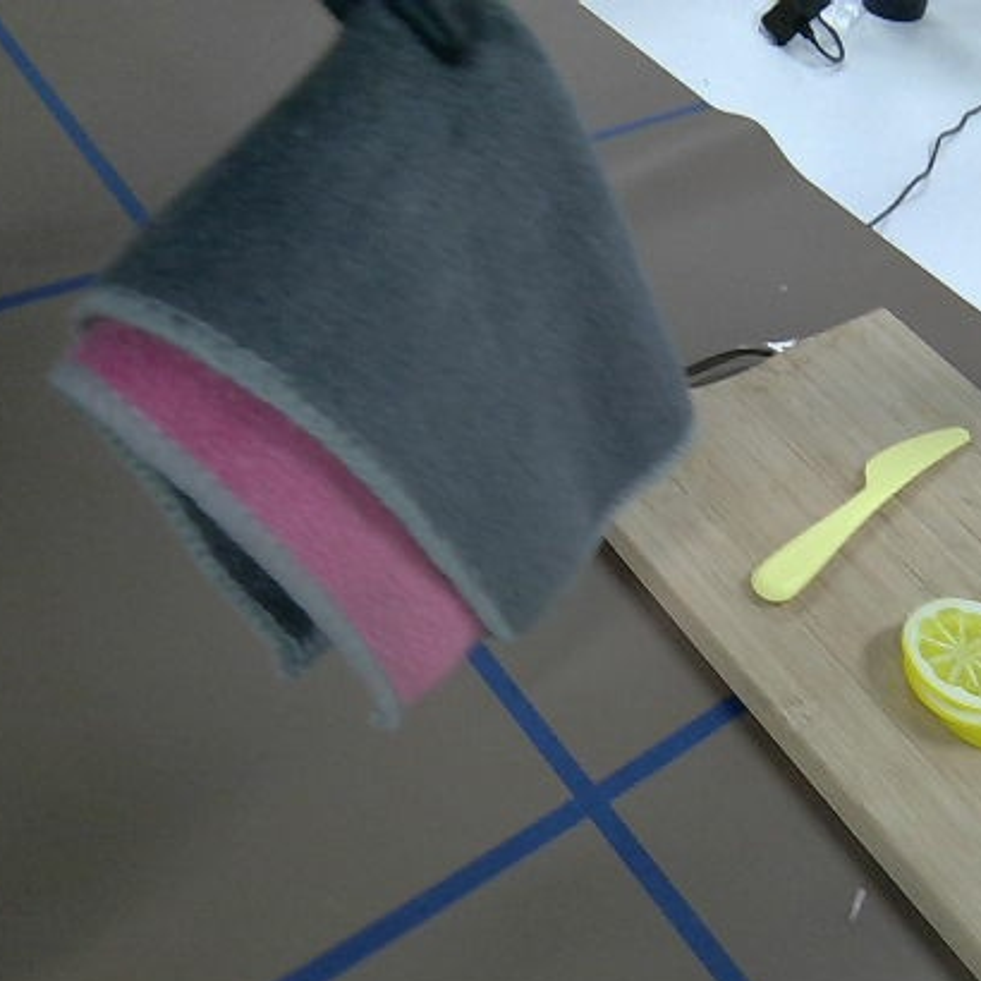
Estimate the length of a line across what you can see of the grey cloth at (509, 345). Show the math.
Actual span ≈ 11.6 cm
Edges: (253, 129), (659, 472)
Span in the image = √((659 − 253)² + (472 − 129)²) = 531 px
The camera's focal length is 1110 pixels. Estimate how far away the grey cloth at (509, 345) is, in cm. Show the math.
Depth = focal length × actual span ÷ span in the image = 1110 × 11.6 ÷ 531 = 24.2 cm
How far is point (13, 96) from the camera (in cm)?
69.1
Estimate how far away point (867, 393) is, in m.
0.604
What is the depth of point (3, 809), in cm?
40.8
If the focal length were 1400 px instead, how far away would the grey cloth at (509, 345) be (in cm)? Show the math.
Depth = focal length × actual span ÷ span in the image = 1400 × 11.6 ÷ 531 = 30.6 cm
